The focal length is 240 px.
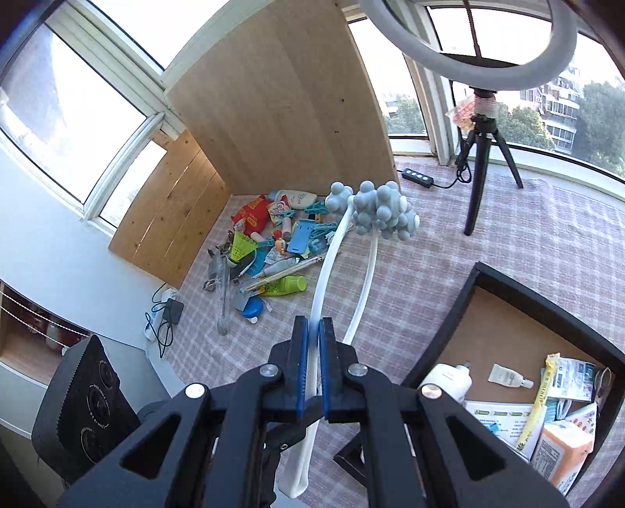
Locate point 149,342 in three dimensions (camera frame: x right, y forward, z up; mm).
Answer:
(-563, 650, -282)

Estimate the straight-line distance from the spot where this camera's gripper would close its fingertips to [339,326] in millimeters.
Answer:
259

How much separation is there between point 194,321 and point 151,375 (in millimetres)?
272

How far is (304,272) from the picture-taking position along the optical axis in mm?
459

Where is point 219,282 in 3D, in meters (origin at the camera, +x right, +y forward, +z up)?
(-0.227, 0.553, -0.054)

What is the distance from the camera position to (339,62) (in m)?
0.25

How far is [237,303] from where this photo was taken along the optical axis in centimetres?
47.1

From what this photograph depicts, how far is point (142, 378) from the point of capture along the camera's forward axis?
1.706ft

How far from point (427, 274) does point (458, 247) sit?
69 mm

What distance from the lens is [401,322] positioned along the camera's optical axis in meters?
0.33

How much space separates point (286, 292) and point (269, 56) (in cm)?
42.4

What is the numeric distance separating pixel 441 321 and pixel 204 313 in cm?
52.7

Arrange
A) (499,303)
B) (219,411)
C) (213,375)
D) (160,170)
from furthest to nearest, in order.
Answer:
(160,170) > (213,375) > (499,303) > (219,411)

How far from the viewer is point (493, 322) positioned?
254 millimetres

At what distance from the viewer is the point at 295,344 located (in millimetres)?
97

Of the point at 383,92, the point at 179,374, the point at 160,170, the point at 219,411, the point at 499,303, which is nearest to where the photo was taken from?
the point at 219,411

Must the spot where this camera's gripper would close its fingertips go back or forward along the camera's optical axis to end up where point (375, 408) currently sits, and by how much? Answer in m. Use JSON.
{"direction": "back", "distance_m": 0.069}

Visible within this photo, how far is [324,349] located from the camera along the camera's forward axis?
9.4cm

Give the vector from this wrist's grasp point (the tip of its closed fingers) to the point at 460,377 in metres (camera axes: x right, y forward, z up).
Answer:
(0.170, 0.087, -0.099)

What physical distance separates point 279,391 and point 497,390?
12.35 inches

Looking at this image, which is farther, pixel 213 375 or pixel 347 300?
pixel 213 375

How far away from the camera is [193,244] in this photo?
69.3 centimetres

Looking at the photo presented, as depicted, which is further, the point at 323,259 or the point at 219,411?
the point at 323,259

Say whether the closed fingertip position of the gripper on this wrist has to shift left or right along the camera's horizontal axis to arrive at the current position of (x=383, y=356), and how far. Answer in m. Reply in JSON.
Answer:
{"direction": "right", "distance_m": 0.101}

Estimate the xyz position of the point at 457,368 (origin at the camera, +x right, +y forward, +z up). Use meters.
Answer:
(0.177, 0.235, -0.132)

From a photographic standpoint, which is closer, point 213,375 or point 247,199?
point 213,375

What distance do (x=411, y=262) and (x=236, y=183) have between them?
55.3 cm
